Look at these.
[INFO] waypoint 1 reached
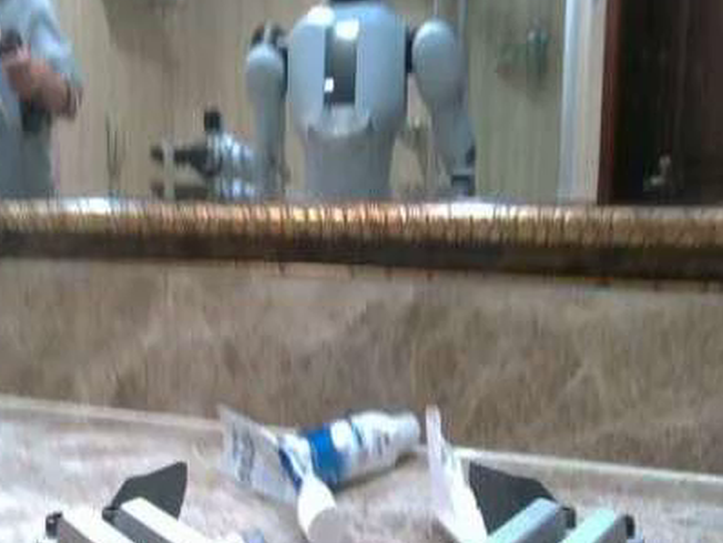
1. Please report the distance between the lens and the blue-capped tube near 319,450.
19.1 inches
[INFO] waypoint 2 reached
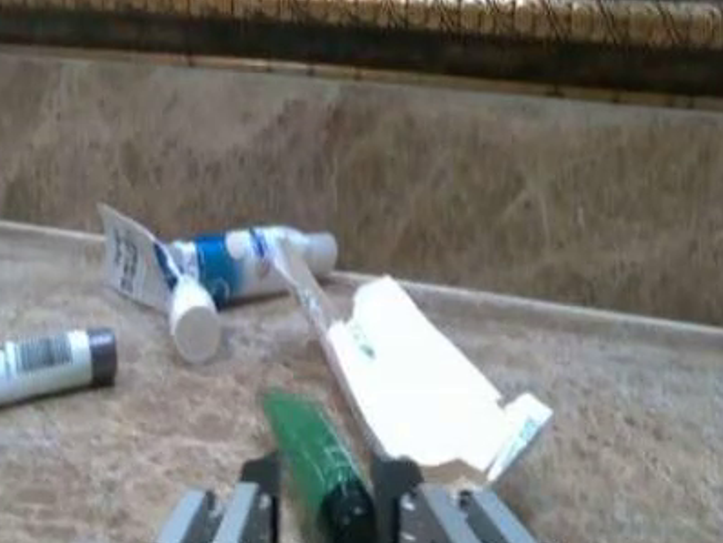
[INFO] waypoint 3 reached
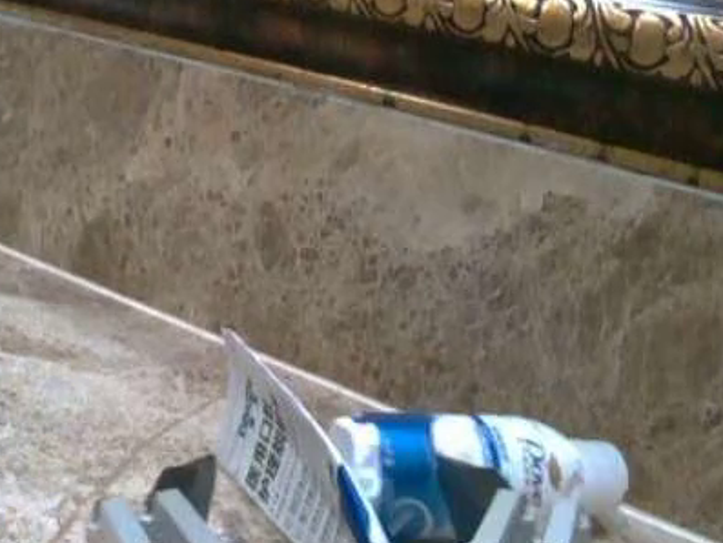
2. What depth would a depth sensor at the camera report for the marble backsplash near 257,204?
13.5 inches
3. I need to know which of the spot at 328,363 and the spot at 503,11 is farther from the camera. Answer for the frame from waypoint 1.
the spot at 503,11
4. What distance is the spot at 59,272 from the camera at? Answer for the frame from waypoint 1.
25.0 inches
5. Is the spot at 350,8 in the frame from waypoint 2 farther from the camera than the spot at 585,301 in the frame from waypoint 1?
nope
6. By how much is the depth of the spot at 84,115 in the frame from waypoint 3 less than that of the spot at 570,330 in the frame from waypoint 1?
7.6 inches
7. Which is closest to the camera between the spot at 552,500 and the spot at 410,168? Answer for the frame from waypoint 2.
the spot at 552,500
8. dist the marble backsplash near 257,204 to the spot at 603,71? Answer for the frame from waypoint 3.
7.3 inches
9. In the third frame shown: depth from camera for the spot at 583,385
12.1 inches
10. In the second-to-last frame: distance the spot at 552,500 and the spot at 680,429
4.5 inches
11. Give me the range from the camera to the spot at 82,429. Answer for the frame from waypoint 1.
23.2 inches
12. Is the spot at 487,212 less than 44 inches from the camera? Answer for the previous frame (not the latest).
yep
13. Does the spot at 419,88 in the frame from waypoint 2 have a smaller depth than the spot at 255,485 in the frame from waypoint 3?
nope
